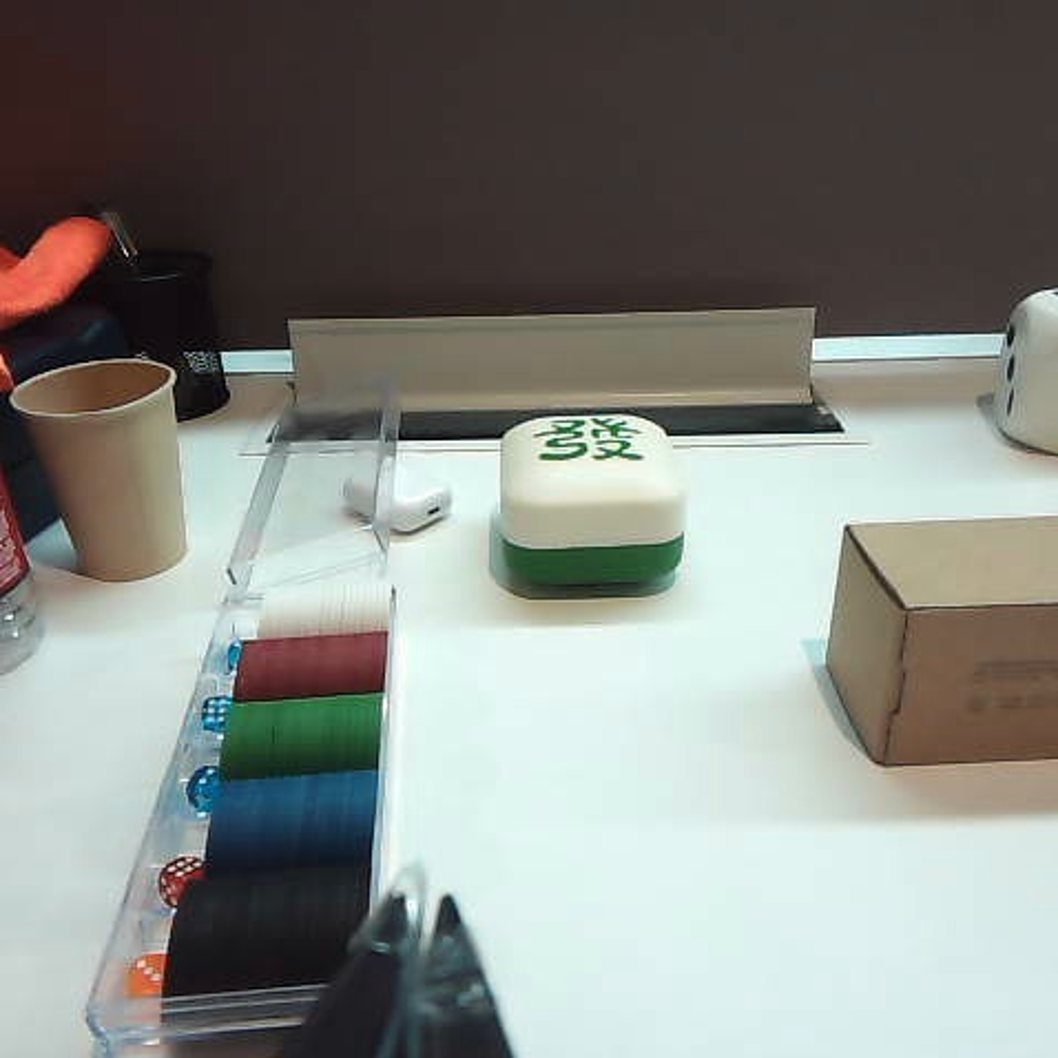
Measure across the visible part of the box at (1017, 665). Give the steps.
Physical span ≈ 9.0 cm
Opposite edges: (1012, 518), (1021, 757)
Apparent span = √((1021 − 1012)² + (757 − 518)²) = 239 px
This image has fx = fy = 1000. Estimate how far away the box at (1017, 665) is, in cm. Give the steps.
Distance = focal length × physical span ÷ apparent span = 1000 × 9.0 ÷ 239 = 37.7 cm
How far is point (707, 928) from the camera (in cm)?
30.8
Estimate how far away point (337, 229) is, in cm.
71.4
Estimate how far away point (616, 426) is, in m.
0.501
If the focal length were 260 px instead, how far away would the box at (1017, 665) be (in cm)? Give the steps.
Distance = focal length × physical span ÷ apparent span = 260 × 9.0 ÷ 239 = 9.8 cm
